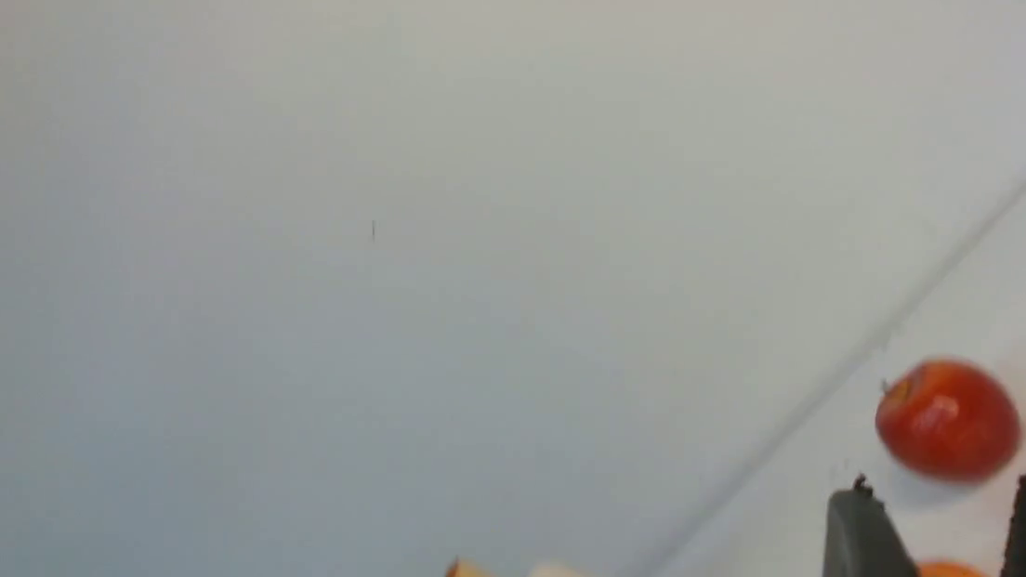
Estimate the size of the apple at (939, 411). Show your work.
True span ≈ 7.5 cm
Endpoints: (910, 371), (988, 476)
Span in the image = √((988 - 910)² + (476 - 371)²) = 131 px
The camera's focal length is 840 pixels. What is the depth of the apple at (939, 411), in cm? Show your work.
Distance from the camera = focal length × true span / span in the image = 840 × 7.5 / 131 = 48.1 cm
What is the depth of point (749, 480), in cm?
85.2
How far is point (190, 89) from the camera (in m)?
0.735
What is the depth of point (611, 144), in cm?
74.1
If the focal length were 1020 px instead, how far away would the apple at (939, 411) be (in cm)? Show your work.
Distance from the camera = focal length × true span / span in the image = 1020 × 7.5 / 131 = 58.4 cm
